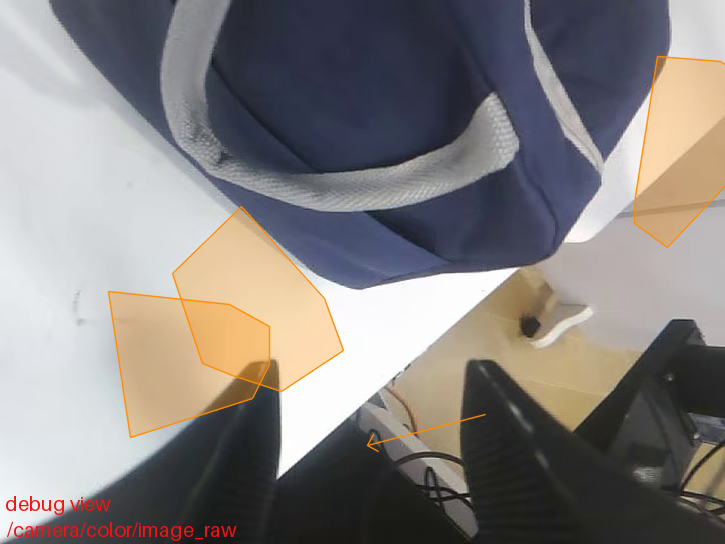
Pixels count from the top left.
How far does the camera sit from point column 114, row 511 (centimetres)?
Roughly 6.6 cm.
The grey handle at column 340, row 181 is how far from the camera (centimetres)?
About 19.2 cm.
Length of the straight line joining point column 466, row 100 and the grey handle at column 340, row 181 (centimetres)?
Close to 5.4 cm.
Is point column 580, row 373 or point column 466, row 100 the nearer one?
Closer: point column 466, row 100
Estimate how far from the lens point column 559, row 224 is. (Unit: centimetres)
I'd say 17.6 cm.
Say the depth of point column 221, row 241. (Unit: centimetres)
Its depth is about 33.7 cm.
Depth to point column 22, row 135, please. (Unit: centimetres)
Maybe 28.4 cm.
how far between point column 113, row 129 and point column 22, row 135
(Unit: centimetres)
roughly 4.3 cm
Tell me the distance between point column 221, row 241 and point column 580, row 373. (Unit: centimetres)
Just about 139.3 cm.
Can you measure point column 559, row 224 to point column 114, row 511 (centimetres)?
Straight line: 14.8 cm.
